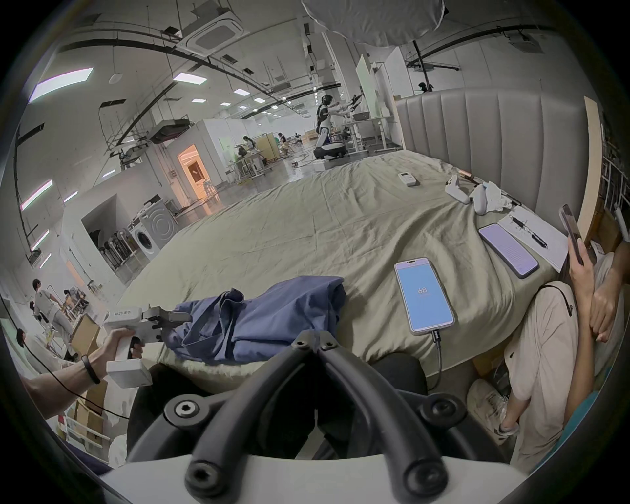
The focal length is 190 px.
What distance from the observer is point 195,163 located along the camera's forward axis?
5.955 metres

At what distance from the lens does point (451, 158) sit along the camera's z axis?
612 millimetres

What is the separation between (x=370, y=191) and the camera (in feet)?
2.139

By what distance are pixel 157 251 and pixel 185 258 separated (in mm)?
2335

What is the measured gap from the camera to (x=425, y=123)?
67.2cm

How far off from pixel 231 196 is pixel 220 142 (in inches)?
139.82

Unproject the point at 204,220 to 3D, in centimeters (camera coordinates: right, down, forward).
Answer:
(-82.6, -24.0, 122.1)

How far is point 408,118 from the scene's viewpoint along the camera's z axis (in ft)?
2.633

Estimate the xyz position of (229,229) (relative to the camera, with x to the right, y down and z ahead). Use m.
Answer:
(-0.402, -0.105, 0.815)

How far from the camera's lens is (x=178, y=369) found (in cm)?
29.1

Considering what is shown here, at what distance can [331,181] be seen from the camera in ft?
2.912

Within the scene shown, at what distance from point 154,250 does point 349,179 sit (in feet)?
9.915

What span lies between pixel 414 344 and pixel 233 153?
27.224ft

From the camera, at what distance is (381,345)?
239 mm

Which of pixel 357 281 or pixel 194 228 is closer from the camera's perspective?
pixel 357 281

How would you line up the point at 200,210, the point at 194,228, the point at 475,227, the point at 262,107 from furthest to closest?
1. the point at 262,107
2. the point at 200,210
3. the point at 194,228
4. the point at 475,227

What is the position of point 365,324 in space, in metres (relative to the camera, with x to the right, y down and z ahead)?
(0.079, 0.114, 0.273)

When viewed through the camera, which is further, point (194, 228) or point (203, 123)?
point (203, 123)

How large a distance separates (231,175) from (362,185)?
6990 millimetres

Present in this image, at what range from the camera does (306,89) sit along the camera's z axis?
533.6cm

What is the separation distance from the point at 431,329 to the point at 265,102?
8310 mm

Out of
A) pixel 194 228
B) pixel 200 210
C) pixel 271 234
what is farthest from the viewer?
pixel 200 210

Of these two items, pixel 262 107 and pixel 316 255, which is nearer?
pixel 316 255
